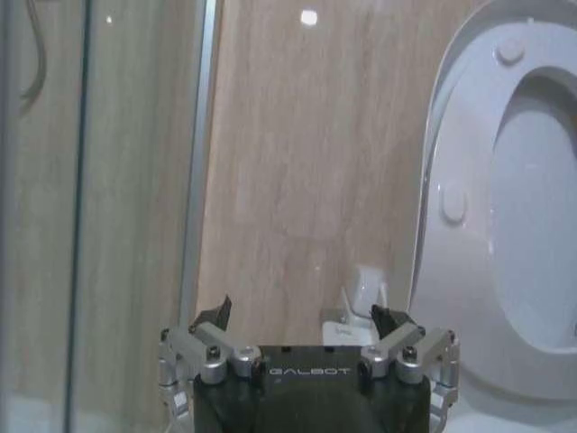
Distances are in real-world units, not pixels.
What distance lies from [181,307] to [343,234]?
38.6 cm

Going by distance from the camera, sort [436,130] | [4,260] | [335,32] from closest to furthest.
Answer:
[4,260], [436,130], [335,32]

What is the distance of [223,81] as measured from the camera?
655mm

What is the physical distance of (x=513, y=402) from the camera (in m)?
0.44

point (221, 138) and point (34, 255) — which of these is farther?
point (221, 138)

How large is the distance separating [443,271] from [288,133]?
393 millimetres

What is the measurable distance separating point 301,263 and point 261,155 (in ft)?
0.68

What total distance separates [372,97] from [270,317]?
43.8cm

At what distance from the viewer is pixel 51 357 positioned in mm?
321

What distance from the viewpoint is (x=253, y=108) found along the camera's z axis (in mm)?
657

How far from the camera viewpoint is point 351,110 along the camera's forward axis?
649mm

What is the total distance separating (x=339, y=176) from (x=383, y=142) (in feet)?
0.37

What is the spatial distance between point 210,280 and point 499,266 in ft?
1.86

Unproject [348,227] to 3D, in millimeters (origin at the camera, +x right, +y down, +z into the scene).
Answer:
(129, 10, 671)

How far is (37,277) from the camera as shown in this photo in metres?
0.30

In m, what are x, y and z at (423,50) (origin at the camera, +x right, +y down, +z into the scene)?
(0.285, -0.279, 0.633)

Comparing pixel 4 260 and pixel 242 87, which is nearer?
pixel 4 260

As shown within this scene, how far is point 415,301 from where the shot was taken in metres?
0.40

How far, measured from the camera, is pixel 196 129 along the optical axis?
2.062 feet

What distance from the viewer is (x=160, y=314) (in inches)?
24.13

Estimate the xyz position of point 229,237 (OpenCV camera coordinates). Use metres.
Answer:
(-0.145, 0.027, 0.679)

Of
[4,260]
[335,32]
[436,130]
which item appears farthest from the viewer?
[335,32]

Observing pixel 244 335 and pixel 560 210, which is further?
pixel 244 335
